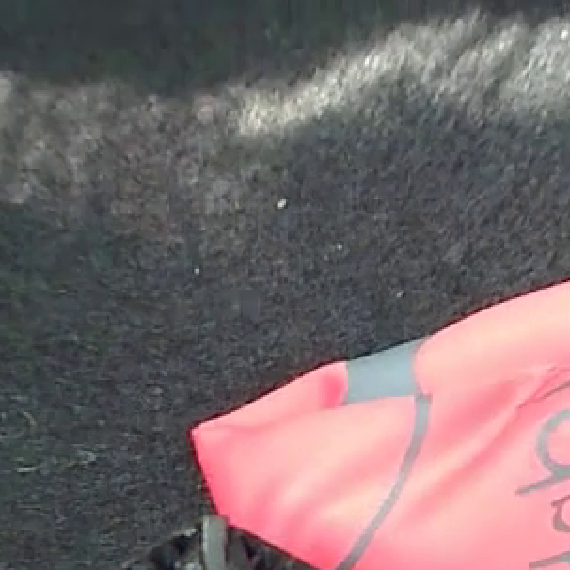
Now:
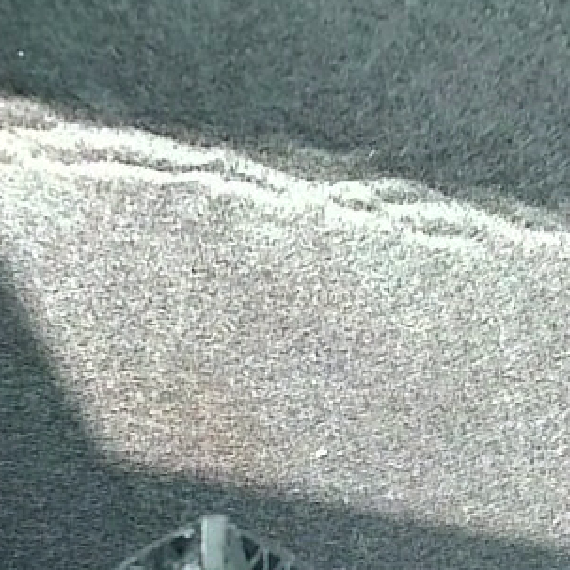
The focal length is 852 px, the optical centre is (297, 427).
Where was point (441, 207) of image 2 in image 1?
out of view
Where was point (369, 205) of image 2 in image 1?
out of view
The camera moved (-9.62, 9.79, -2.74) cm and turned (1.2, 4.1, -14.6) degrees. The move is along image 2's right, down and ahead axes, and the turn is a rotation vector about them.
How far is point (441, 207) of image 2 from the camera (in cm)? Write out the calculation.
Match in image 1: out of view, so can't triangulate
Depth by eye: about 19.4 cm
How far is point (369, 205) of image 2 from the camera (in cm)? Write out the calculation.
Match in image 1: out of view, so can't triangulate
Depth by eye: about 19.4 cm
